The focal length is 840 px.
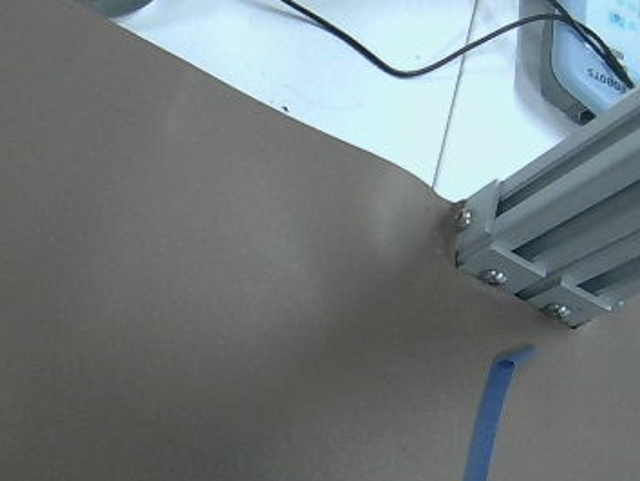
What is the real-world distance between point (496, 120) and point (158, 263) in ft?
1.090

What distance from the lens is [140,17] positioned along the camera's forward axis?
18.36 inches

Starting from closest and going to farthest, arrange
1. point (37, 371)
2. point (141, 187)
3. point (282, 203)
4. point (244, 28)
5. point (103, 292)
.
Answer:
point (37, 371), point (103, 292), point (141, 187), point (282, 203), point (244, 28)

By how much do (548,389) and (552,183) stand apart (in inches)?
3.60

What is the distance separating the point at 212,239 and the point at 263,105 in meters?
0.065

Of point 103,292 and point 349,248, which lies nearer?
point 103,292

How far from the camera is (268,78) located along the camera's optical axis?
1.613ft

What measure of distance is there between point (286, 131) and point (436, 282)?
0.086 metres

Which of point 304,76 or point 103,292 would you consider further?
point 304,76

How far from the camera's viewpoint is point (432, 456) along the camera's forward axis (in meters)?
0.314

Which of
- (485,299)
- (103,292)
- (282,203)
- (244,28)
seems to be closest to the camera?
(103,292)

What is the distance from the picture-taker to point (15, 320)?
10.23 inches

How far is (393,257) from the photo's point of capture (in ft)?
1.115

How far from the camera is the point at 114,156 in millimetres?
300

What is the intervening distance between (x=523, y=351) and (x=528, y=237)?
5.3cm

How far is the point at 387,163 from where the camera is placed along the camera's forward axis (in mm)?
353

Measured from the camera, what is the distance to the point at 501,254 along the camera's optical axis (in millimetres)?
335

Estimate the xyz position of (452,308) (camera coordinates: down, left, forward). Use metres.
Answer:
(0.028, -0.053, 0.344)

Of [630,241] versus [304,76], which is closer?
[630,241]

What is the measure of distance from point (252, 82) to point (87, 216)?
219mm

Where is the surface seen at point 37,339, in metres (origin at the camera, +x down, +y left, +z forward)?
(0.031, 0.090, 0.261)

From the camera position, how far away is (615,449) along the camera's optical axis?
35.7 centimetres

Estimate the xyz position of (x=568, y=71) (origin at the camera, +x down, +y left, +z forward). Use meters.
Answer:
(-0.108, -0.159, 0.572)
